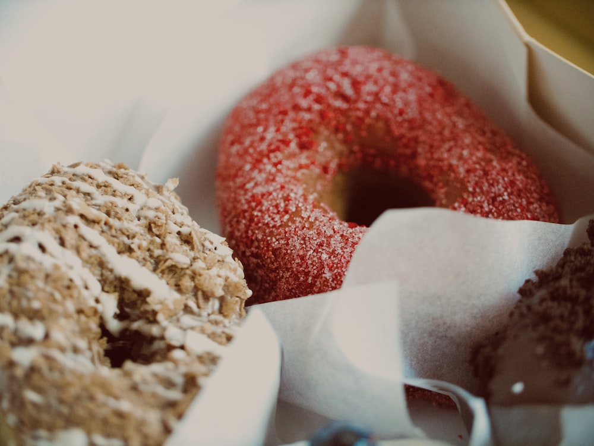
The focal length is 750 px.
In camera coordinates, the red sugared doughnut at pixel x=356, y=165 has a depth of 21.3 cm.
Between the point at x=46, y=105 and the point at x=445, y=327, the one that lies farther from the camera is the point at x=46, y=105.
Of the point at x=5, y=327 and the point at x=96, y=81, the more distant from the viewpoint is the point at x=96, y=81.
